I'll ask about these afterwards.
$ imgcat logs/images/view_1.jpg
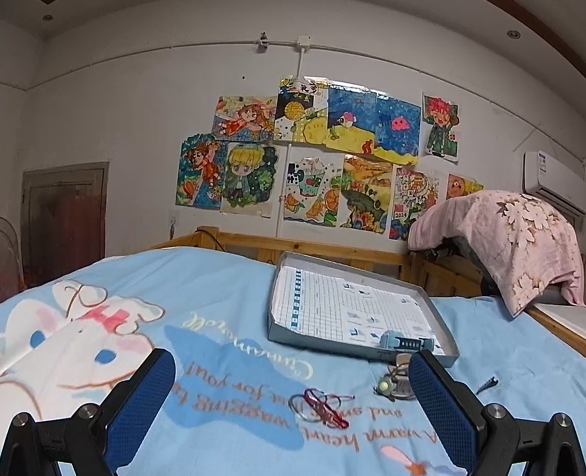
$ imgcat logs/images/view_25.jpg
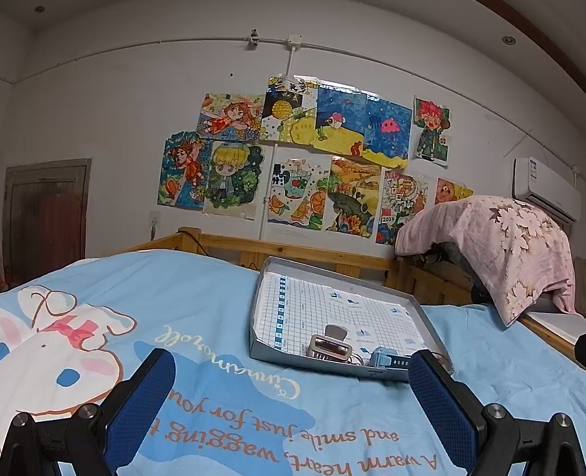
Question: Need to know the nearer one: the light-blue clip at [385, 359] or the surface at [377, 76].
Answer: the light-blue clip at [385, 359]

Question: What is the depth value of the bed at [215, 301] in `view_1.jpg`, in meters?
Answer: 0.42 meters

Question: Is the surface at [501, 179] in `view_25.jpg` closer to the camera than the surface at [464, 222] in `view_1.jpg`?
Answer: no

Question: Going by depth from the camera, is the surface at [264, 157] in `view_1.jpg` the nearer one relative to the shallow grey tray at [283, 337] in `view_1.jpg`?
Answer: no

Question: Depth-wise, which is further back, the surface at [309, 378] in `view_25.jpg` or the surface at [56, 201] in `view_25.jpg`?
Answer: the surface at [56, 201] in `view_25.jpg`

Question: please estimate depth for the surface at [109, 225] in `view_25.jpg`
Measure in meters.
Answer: 1.29 meters

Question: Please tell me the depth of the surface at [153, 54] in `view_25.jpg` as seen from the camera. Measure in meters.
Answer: 1.20 meters

